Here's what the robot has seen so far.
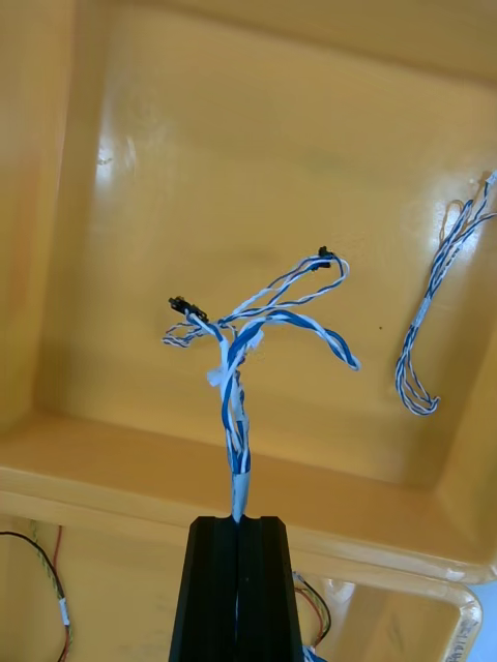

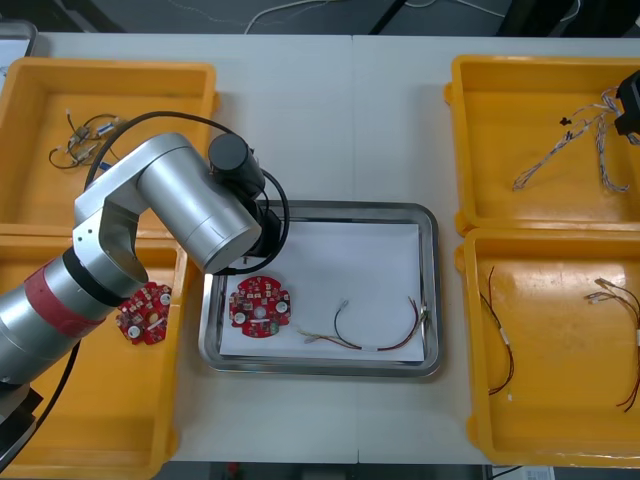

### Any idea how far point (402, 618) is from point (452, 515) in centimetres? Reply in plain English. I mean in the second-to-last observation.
Measured in 3D, the distance from point (402, 618) to point (452, 515) is 9.3 cm.

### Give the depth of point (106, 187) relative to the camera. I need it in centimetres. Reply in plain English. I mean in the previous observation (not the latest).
Point (106, 187) appears at a camera distance of 25.9 cm.

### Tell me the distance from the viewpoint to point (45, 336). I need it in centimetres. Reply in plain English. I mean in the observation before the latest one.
The z-distance from the camera to point (45, 336) is 28.0 cm.

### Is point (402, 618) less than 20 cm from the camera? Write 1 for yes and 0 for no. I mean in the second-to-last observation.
0

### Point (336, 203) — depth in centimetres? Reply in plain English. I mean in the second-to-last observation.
Relative to the camera, point (336, 203) sits at a depth of 25.8 cm.

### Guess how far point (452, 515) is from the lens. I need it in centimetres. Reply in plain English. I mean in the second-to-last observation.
Point (452, 515) lies at roughly 27.4 cm from the camera.

